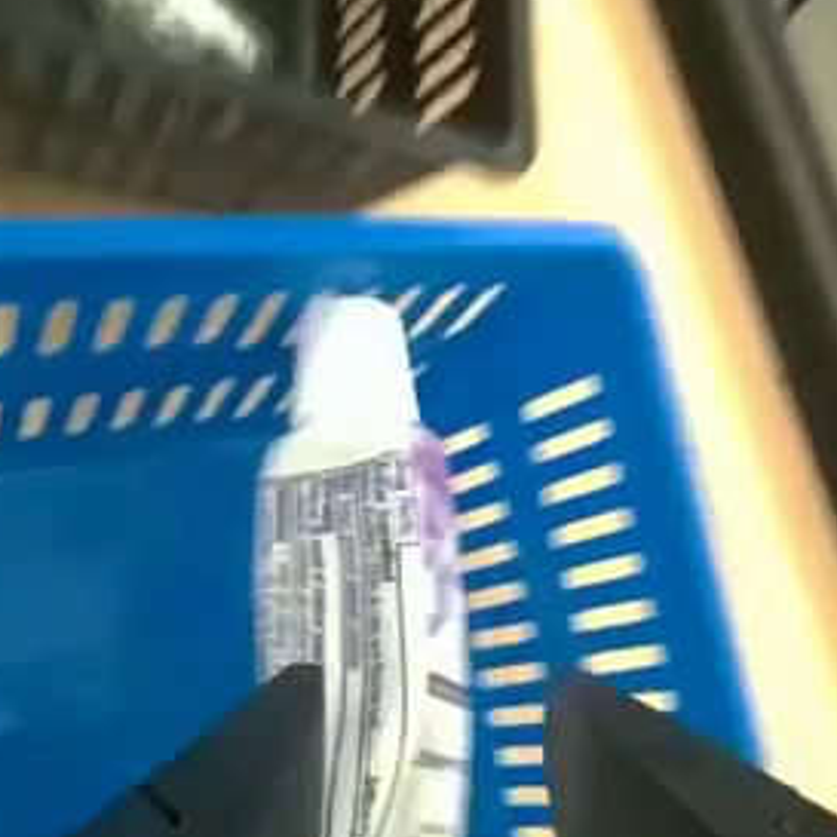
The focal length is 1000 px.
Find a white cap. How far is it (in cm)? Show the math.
Position in the image: (354, 360)
Endpoints: (295, 363), (409, 363)
Span in pixels = 409 − 295 = 114 px
Actual span ≈ 1.5 cm
Distance from the camera = focal length × actual span ÷ span in pixels = 1000 × 1.5 ÷ 114 = 13.2 cm
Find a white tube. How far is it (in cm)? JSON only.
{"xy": [360, 605], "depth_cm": 11.7}
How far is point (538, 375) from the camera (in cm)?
15.2
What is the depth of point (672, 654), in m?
0.140
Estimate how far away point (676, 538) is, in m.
0.137
